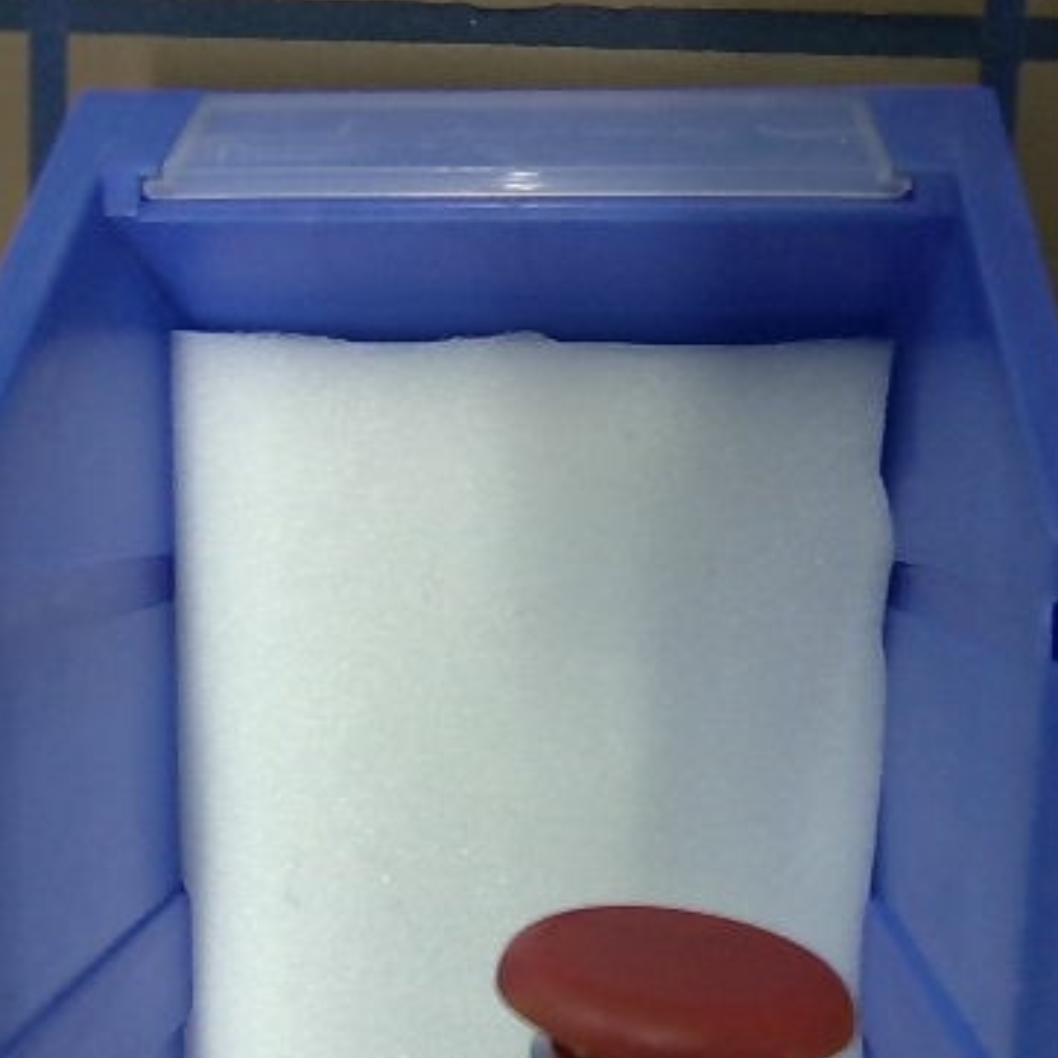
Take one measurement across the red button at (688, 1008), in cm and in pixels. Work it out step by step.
Real size ≈ 4.1 cm
Endpoints: (497, 980), (852, 1033)
Apparent size = √((852 − 497)² + (1033 − 980)²) = 359 px
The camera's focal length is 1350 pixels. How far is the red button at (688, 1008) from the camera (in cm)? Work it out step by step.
Depth = focal length × real size ÷ apparent size = 1350 × 4.1 ÷ 359 = 15.4 cm
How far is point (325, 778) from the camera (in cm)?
31.8
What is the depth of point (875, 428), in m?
0.308
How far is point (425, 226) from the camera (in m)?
0.279
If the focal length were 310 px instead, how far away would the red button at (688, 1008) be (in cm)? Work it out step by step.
Depth = focal length × real size ÷ apparent size = 310 × 4.1 ÷ 359 = 3.5 cm
